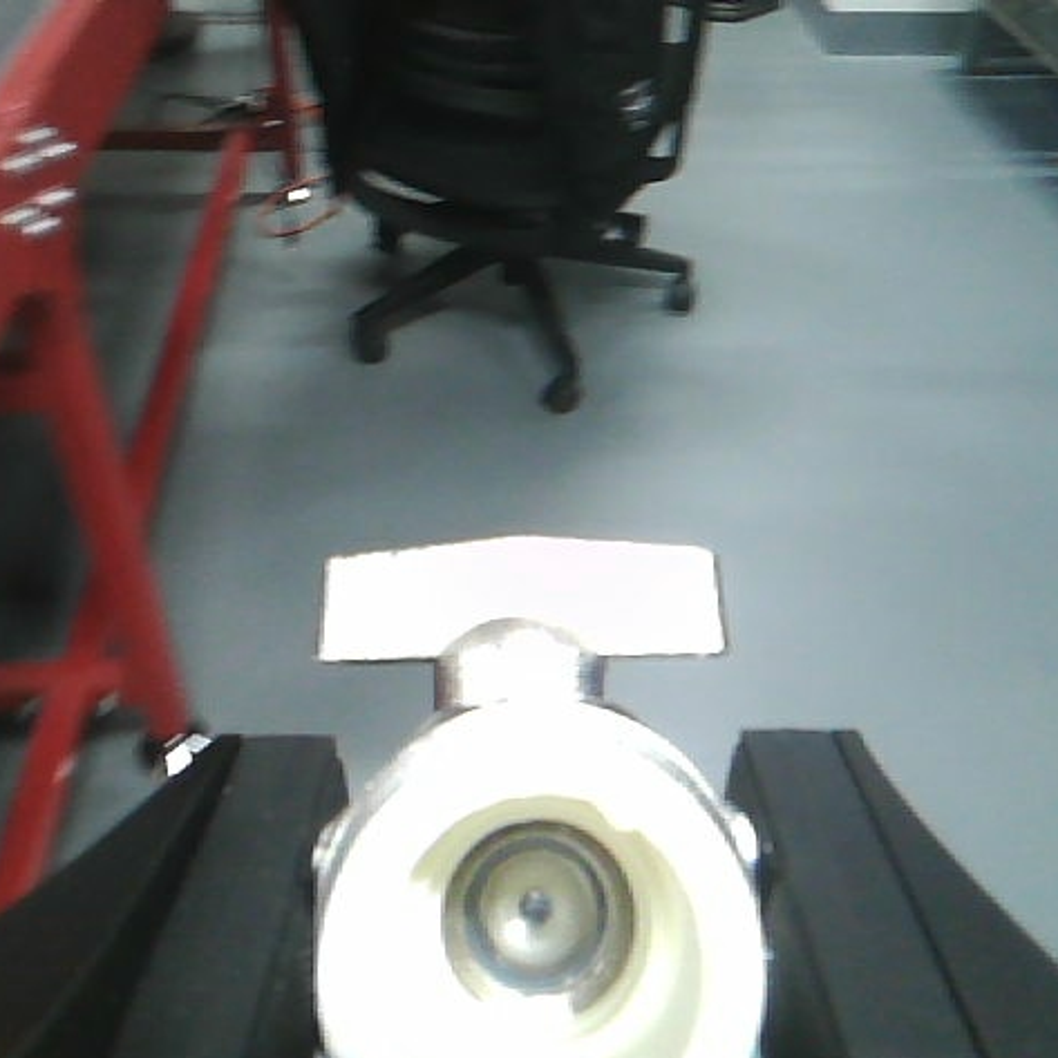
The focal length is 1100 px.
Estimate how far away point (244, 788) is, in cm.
10.4
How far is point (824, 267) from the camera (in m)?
2.090
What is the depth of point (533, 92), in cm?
147.0
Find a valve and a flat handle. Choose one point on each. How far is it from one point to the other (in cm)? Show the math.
Valve: pixel (537, 907), depth ≈ 10.5 cm
Flat handle: pixel (524, 600), depth ≈ 13.3 cm
Gap in the image plane ≈ 2.6 cm
Depth gap = 13.3 - 10.5 = 2.8 cm
Distance = sqrt(gap in the image plane^2 + depth gap^2) = sqrt(2.6^2 + 2.8^2) = 3.8 cm
